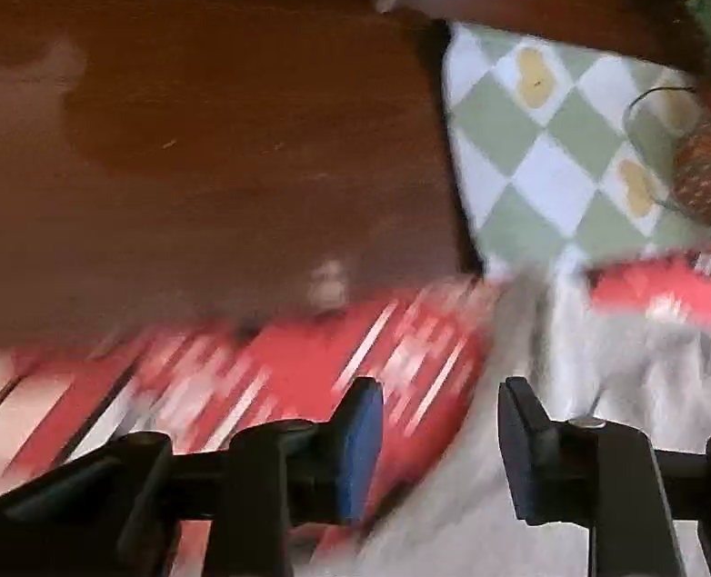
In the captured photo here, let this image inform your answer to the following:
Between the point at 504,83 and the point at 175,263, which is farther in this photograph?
the point at 504,83

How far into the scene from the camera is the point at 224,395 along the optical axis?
8.53 inches

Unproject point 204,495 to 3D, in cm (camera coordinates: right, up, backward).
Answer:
(-2.3, -3.1, -9.7)

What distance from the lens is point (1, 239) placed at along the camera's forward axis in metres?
0.666

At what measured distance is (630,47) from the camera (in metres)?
1.137

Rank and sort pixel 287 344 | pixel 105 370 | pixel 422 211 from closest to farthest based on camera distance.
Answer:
1. pixel 105 370
2. pixel 287 344
3. pixel 422 211

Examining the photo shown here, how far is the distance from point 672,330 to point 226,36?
2.321 feet

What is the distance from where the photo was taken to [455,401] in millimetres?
249

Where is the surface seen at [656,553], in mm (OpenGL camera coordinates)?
(32, -30, -66)

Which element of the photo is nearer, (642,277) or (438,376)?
(438,376)

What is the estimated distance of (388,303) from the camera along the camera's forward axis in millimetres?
260

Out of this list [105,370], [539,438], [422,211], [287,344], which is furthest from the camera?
[422,211]

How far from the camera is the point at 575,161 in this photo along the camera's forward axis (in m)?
0.983

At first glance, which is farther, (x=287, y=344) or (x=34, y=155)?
(x=34, y=155)

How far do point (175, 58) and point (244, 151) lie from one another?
0.495 ft

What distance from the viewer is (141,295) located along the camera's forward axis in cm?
71.6

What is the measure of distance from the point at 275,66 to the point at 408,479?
71.3cm

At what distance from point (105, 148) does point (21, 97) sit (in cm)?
12.4

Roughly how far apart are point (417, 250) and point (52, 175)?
45.9 cm

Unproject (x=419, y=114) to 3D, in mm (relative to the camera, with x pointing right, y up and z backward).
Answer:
(87, 242, -914)

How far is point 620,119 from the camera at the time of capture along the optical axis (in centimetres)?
105.0

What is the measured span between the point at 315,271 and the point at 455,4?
50.3 cm

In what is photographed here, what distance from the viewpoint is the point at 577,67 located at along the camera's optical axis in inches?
40.75
